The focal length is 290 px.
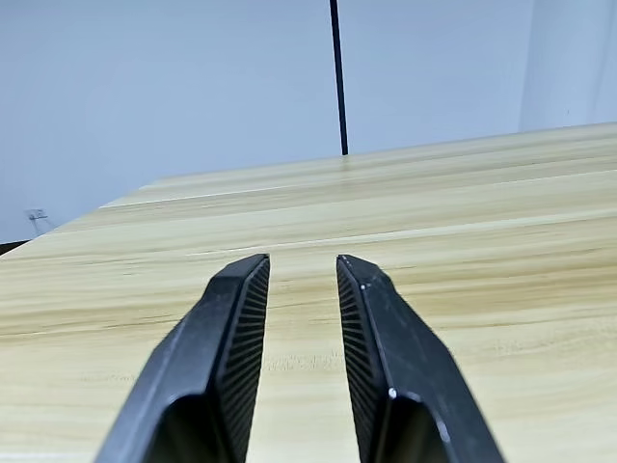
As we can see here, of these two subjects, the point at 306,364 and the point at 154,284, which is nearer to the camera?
the point at 306,364

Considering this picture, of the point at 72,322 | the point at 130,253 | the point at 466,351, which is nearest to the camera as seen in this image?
the point at 466,351

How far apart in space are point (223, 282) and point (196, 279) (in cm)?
19.1

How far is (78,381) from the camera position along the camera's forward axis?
162 millimetres

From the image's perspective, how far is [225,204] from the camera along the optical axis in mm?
468

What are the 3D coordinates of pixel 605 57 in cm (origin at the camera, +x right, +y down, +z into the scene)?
(86.0, -55.5, 82.1)

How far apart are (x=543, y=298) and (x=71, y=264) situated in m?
0.41

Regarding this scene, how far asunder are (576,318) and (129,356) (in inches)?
10.03

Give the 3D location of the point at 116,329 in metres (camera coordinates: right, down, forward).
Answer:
(-0.134, 0.056, 0.201)

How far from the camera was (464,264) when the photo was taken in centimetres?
21.7

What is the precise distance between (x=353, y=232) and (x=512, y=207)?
167 mm

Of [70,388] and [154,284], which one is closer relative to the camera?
[70,388]

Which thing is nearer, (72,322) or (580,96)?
(72,322)

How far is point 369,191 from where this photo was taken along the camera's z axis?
42.7 centimetres

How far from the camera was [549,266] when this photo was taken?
0.20m

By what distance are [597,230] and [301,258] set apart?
245mm

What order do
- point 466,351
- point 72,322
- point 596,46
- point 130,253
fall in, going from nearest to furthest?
point 466,351
point 72,322
point 130,253
point 596,46

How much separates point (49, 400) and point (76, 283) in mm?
145

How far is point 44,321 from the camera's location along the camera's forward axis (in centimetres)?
21.7

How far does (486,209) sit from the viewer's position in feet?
1.00

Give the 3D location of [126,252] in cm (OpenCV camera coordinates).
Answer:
(-20.0, 0.5, 31.7)

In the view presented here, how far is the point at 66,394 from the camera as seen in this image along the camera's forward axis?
154 mm

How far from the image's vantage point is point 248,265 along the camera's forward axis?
0.278 feet
